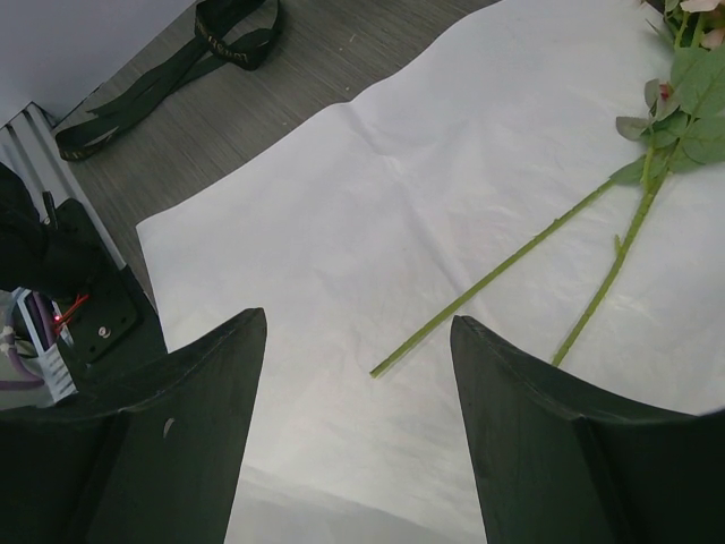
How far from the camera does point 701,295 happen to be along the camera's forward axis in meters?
0.291

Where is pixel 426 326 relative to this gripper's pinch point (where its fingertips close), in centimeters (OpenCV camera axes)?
(5.0, 2.4, 18.8)

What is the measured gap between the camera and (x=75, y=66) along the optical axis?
0.600 meters

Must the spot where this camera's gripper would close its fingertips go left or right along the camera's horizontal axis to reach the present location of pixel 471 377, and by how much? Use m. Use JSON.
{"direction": "right", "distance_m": 0.033}

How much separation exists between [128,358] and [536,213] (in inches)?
14.99

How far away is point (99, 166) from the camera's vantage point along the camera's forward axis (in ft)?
1.701

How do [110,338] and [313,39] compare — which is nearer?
[110,338]

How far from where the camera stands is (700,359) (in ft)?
0.915

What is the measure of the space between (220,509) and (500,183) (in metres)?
0.320

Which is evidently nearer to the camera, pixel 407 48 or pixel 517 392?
pixel 517 392

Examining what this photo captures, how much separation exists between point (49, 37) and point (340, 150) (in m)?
0.448

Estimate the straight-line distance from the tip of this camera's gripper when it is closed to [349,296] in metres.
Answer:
0.216

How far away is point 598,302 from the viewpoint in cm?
30.7

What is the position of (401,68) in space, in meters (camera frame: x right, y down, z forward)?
(0.037, -0.199, 0.432)

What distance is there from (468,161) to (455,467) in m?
0.239

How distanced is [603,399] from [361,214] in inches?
12.60

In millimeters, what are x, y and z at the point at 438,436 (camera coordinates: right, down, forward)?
(52, 116, 309)

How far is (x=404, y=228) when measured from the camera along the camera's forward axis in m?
0.370

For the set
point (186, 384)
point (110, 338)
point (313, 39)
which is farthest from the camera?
point (313, 39)

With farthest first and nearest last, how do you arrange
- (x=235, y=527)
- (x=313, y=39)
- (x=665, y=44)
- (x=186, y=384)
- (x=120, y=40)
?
(x=120, y=40)
(x=313, y=39)
(x=665, y=44)
(x=235, y=527)
(x=186, y=384)

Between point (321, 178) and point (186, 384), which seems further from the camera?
point (321, 178)

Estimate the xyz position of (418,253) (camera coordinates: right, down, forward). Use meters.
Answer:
(0.044, -0.015, 0.360)

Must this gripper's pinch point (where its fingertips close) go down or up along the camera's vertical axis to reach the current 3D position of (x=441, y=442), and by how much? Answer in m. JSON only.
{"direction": "down", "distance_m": 0.101}

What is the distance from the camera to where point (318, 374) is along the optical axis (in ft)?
1.149

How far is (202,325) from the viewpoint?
1.303ft

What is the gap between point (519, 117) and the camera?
1.231 feet

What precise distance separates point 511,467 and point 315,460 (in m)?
0.267
